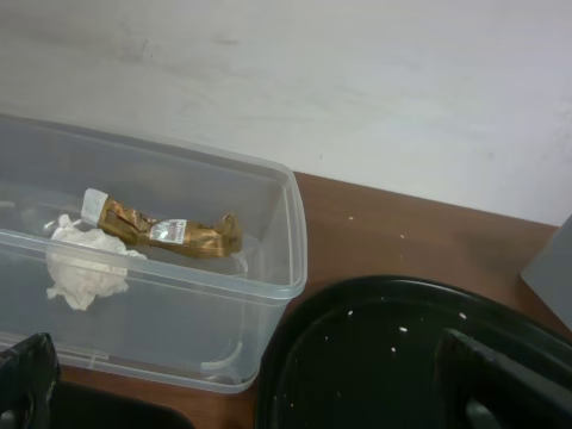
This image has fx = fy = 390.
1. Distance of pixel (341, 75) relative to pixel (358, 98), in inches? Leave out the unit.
1.7
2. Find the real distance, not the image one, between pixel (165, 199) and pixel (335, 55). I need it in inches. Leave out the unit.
12.9
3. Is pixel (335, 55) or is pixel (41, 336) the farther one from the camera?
pixel (335, 55)
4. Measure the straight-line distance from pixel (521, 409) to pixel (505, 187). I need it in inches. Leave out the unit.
27.6
